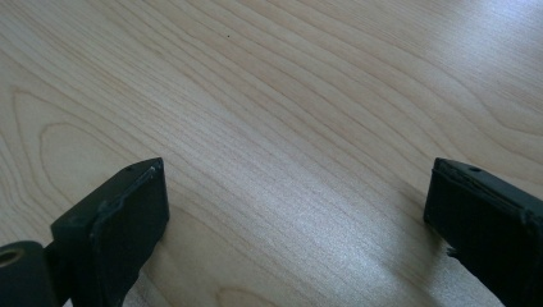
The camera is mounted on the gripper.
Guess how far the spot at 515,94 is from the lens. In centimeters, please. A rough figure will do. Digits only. 12
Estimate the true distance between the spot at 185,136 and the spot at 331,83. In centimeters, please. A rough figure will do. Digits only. 7
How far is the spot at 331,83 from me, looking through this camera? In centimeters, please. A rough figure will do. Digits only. 13
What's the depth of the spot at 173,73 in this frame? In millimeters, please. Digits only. 130
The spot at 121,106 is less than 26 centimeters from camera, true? yes
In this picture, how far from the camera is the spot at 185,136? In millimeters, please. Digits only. 114
